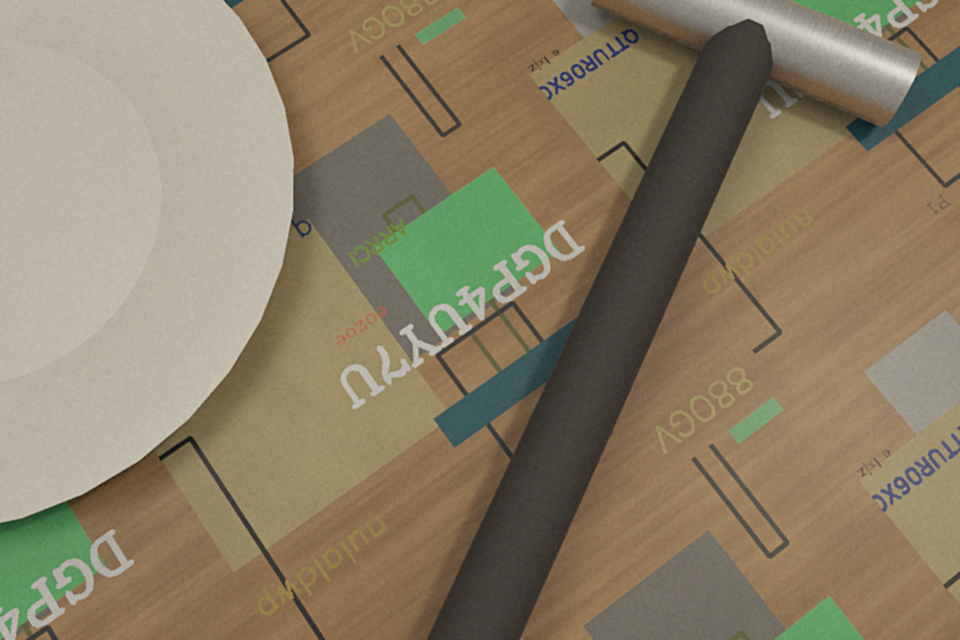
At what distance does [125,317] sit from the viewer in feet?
1.101

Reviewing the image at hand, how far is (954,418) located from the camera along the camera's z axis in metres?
0.334

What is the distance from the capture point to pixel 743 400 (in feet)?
1.101

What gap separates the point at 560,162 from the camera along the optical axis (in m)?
0.357

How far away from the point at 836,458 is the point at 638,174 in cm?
11.6

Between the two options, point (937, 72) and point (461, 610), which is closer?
point (461, 610)

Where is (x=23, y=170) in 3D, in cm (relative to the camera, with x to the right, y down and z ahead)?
(-15.6, -5.1, 35.1)

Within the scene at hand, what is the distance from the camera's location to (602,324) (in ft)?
1.038

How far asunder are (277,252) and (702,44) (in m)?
0.162

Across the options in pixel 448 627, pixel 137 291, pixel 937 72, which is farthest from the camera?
pixel 937 72

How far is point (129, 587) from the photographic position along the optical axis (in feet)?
1.046

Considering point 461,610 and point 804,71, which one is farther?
point 804,71

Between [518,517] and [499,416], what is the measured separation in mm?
43

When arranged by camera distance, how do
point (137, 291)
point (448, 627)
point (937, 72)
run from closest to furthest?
point (448, 627), point (137, 291), point (937, 72)

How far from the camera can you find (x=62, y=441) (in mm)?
318

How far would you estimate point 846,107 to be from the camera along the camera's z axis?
350 mm

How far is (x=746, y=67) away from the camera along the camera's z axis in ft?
1.114

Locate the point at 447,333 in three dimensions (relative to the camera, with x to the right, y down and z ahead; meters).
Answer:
(-0.011, 0.004, 0.341)

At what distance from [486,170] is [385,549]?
133 millimetres

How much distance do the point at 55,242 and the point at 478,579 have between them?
7.12 inches

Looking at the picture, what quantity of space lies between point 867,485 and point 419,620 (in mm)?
149

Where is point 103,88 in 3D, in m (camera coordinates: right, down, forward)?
(-0.132, -0.081, 0.359)

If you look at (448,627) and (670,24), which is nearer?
(448,627)
